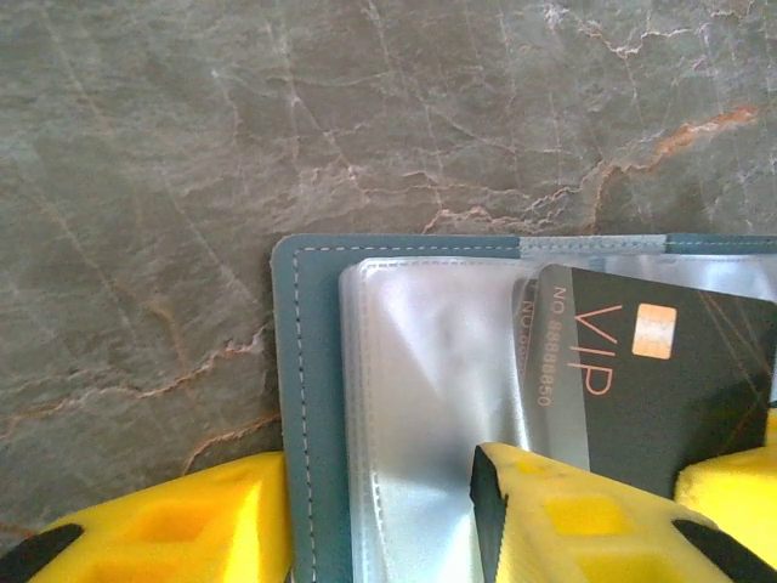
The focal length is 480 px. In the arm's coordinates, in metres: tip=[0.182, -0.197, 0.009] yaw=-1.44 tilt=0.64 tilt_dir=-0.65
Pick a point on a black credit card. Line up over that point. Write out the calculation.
Black credit card: at (662, 389)
Where the gripper would land: (388, 469)
Error right in the image: about 0.057 m
Error up in the image: about 0.012 m
Image right, in the arm's axes = (cos(yaw), sin(yaw)) = (cos(-1.44), sin(-1.44)) = (0.130, -0.991)
Image up, in the arm's axes = (-sin(yaw), cos(yaw)) = (0.991, 0.130)
Move = error right * image right + error up * image up = 0.057 * (0.130, -0.991) + 0.012 * (0.991, 0.130) = (0.019, -0.055) m
New position = tip + move = (0.182, -0.197) + (0.019, -0.055) = (0.201, -0.252) m
Distance to move = sqrt(0.019^2 + (-0.055)^2) = 0.058 m
Lined up already (within 0.02 m)? 0.058 >= 0.02, so no
